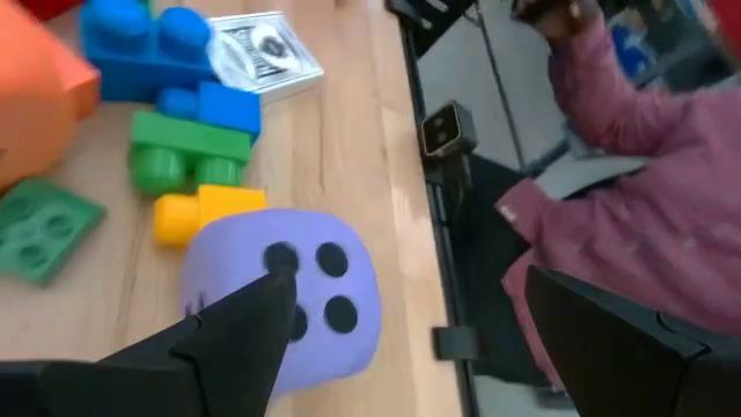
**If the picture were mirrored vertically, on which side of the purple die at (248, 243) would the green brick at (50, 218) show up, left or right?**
left

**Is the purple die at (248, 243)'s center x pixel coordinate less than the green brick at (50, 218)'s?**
no

